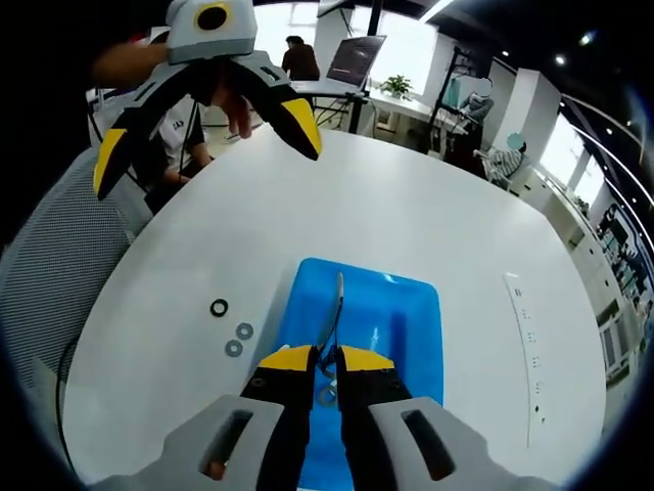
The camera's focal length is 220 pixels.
What's the z-distance of the tweezers at 336,302 from the camera? Measure in m. Round it. Digits only.
0.20
which is nearer, the spot at 379,327 or the table at 409,204
spot at 379,327
Give the depth of the spot at 413,177 relative to the camera. Measure in m. Round it. Digits only.
0.44
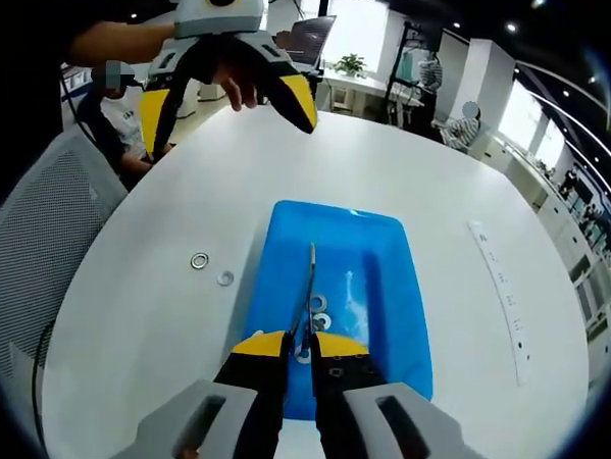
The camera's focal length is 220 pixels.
What's the z-distance of the spot at 463,326 from the camera? Measure in m. Round it. Digits only.
0.17
which is nearer, the spot at 441,301 or the spot at 420,352
spot at 420,352
Give the depth of the spot at 154,269 relative to the camera. Measure in m. Round it. Digits only.
0.18
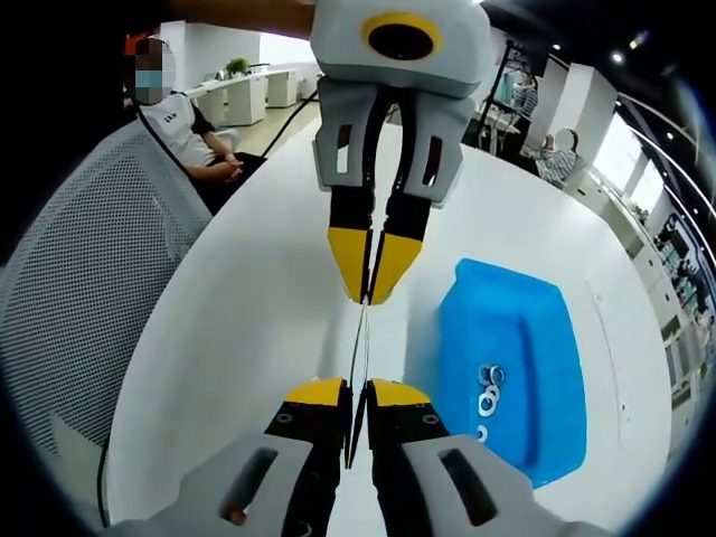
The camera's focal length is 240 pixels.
What's the z-distance of the seated person at 184,123 from the camera? Measure in m. Round it. Digits only.
0.55
which is nearer, the spot at 170,384 or the spot at 298,94
spot at 170,384
Give the depth of the spot at 285,336 relative to the camera. Measure in m. Round it. Digits only.
0.17
